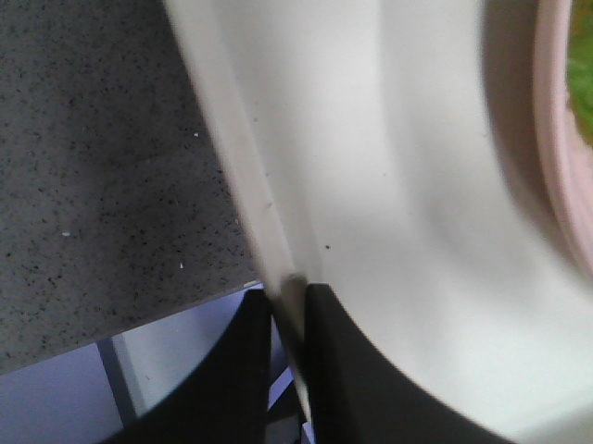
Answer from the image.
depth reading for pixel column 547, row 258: 14cm
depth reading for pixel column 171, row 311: 26cm
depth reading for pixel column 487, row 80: 12cm
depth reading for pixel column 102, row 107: 26cm
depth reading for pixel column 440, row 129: 13cm
